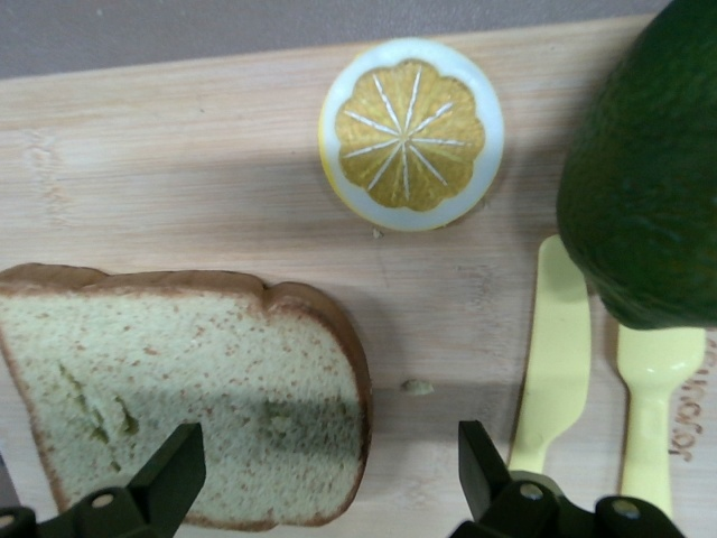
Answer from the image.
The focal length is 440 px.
How much farther than point column 242, row 48 is point column 540, row 470 from the camera (millimetres)? Answer in JSON.
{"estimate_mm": 25}
What depth would a depth sensor at the camera report for point column 424, row 221 (millimetres)? Answer in JSON.
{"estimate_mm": 145}
Where along the depth axis is point column 519, row 448, counting from the camera (millimetres)? Answer in JSON.
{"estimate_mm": 168}
Which one is deeper in the image, point column 208, row 331 or point column 506, row 46? Answer in JSON.
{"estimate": "point column 208, row 331"}
please estimate depth for point column 582, row 324
[millimetres] Answer in JSON.
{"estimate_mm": 150}
How far do you reckon point column 208, row 331 is from point column 582, row 324 (millimetres)? Answer in JSON.
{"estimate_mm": 132}
